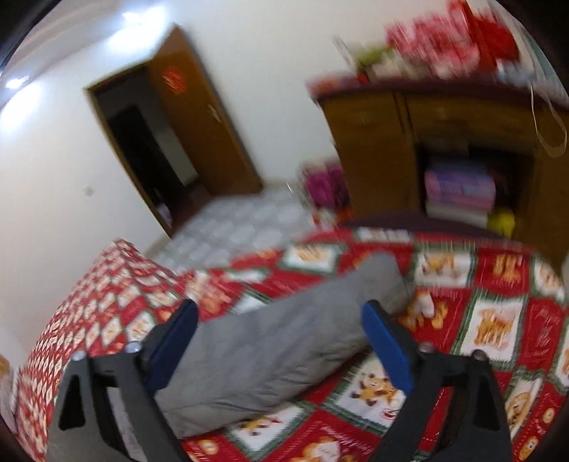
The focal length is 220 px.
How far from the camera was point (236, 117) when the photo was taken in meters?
1.606

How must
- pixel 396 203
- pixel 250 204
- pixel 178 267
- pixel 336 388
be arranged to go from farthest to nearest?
pixel 250 204 → pixel 178 267 → pixel 396 203 → pixel 336 388

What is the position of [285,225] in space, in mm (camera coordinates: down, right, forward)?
(-116, 43, 1513)

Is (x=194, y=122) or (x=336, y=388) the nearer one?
(x=336, y=388)

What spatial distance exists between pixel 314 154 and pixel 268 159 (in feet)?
1.531

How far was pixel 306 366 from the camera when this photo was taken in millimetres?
174

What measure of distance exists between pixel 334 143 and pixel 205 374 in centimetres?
86.2

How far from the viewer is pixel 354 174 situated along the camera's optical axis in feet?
2.765

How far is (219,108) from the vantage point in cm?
156.1

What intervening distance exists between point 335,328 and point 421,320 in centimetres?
10.2

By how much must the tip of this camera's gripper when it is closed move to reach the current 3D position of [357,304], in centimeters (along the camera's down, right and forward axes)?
(2.3, 7.5, 6.6)

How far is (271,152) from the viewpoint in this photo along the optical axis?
169.8cm

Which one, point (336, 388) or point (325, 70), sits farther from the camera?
point (325, 70)

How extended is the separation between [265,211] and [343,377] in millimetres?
1657

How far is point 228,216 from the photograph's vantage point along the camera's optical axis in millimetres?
1981

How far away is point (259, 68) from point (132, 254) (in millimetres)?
1390

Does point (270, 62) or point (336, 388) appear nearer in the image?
point (336, 388)

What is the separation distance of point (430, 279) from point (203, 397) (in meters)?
0.296

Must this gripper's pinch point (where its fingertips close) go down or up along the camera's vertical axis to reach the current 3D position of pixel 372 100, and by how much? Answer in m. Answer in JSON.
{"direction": "up", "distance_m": 0.511}

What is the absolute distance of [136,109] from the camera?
248.7cm

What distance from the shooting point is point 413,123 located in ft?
1.767

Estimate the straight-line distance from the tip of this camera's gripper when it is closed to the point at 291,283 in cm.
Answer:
17.1

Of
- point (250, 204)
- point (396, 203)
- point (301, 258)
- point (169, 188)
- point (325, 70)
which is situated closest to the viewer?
point (301, 258)

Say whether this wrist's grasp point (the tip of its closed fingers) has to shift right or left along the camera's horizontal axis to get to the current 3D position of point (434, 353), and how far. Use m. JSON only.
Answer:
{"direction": "right", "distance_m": 0.056}

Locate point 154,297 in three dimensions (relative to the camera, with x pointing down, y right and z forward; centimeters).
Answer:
(13.8, -30.9, 46.8)

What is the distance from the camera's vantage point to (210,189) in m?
2.538

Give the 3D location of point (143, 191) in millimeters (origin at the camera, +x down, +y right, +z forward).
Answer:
(-531, -1418, 1926)
